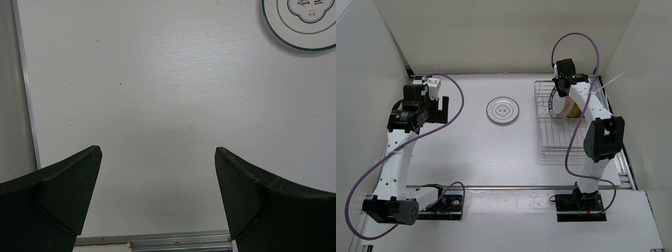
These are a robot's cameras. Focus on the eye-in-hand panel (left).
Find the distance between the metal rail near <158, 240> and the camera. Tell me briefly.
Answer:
42.3cm or so.
